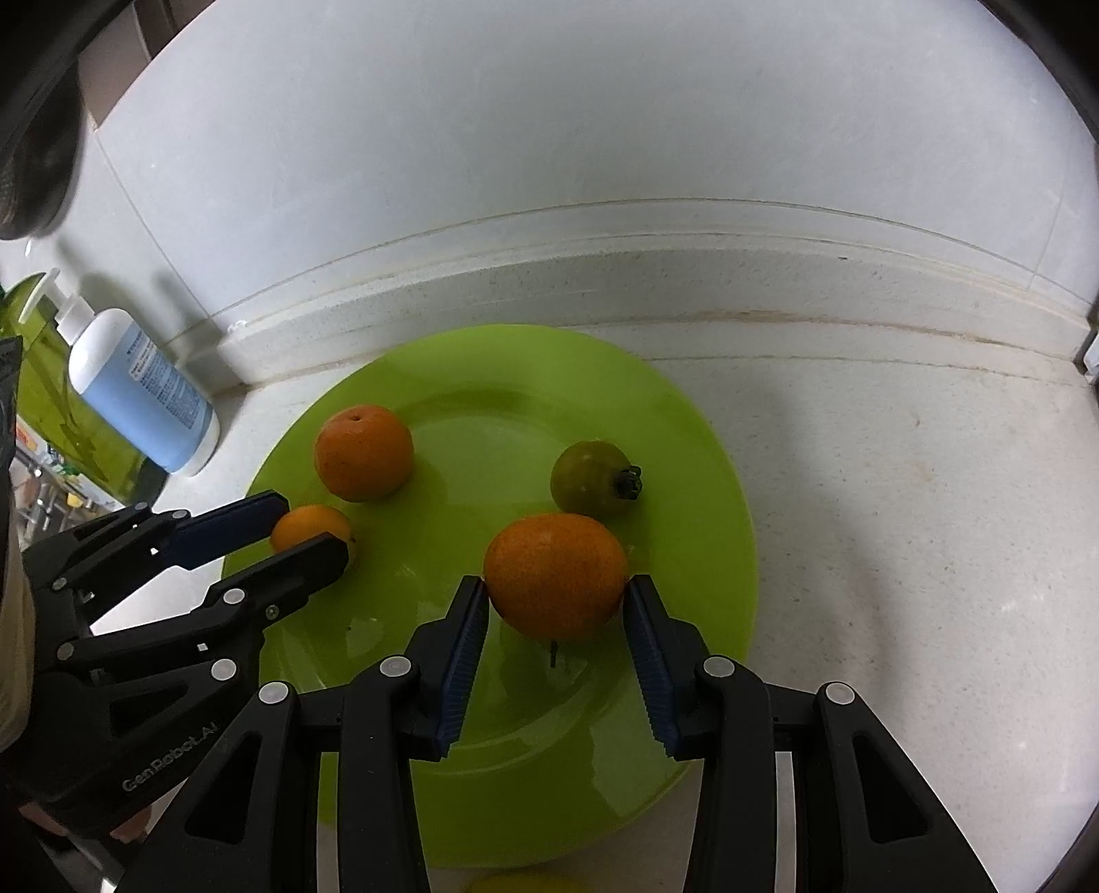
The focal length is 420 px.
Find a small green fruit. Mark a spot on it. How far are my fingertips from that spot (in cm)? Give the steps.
Where the fingertips would meet: at (558, 589), depth ≈ 12.9 cm
Small green fruit: at (593, 479), depth ≈ 13.4 cm
Ahead = object depth − fingertip depth = 13.4 − 12.9 = 0.5 cm
Right of the fingertips ≈ 1.1 cm
Down from the fingertips ≈ -3.4 cm
Total distance = √(ahead² + right² + down²) = √(0.5² + 1.1² + (-3.4)²) = 3.6 cm
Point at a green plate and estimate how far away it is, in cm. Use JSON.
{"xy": [516, 790], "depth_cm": 10.1}
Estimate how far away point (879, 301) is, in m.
0.172
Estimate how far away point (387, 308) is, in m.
0.208
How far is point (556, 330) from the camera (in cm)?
18.4
